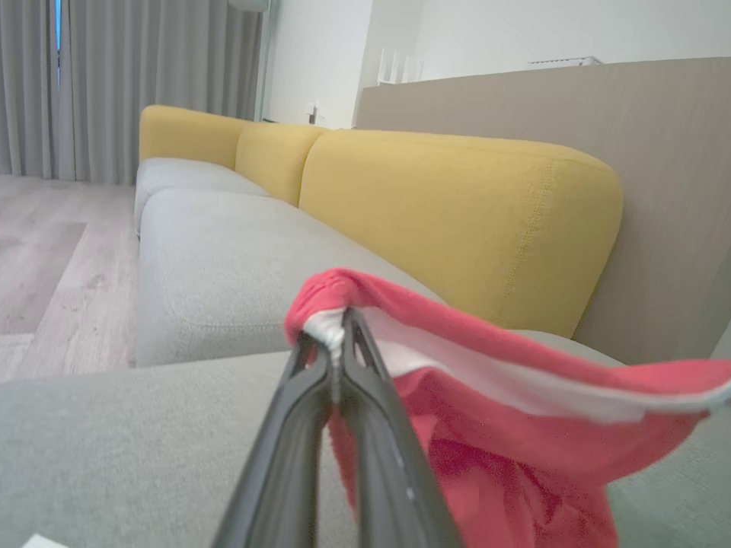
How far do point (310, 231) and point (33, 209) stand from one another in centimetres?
185.7

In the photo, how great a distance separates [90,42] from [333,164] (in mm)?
2611

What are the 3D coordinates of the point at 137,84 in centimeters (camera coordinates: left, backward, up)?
(178.5, -280.0, 149.9)

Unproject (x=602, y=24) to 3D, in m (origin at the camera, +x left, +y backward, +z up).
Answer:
(-0.702, -1.159, 0.740)

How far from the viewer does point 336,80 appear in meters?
1.98

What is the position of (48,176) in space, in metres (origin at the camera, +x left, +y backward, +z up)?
(2.443, -2.652, 0.765)

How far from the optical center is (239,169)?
2383 mm

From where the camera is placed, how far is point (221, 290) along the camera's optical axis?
568 millimetres

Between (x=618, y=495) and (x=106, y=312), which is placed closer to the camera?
(x=618, y=495)

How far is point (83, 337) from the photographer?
36.14 inches

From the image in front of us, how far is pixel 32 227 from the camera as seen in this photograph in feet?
5.22

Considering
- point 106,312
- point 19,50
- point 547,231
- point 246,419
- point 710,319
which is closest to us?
point 246,419

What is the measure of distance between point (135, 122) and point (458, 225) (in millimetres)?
3101

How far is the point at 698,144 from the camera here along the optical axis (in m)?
0.76

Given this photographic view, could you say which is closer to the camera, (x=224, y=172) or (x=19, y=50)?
(x=224, y=172)

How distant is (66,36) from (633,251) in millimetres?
3596

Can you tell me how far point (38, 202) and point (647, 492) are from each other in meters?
2.80

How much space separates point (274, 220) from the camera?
105.3 centimetres

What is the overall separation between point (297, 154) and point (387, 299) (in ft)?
5.33

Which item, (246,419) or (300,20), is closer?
(246,419)

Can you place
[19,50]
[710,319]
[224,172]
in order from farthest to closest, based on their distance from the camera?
1. [19,50]
2. [224,172]
3. [710,319]

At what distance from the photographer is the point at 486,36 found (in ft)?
4.98

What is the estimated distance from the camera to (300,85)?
2.40 meters
